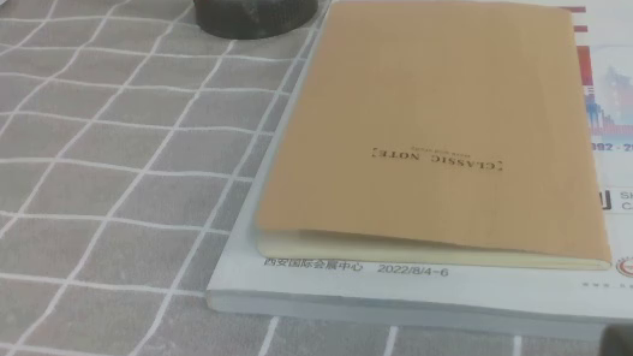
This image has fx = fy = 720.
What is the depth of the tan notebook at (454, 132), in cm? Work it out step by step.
True span ≈ 14.2 cm
Edges: (286, 126), (588, 137)
Apparent span = √((588 - 286)² + (137 - 126)²) = 302 px
Distance from the camera = focal length · true span / apparent span = 720 · 14.2 / 302 = 33.9 cm
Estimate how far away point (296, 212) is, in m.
0.297
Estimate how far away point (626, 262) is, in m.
0.289
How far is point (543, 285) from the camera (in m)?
0.282
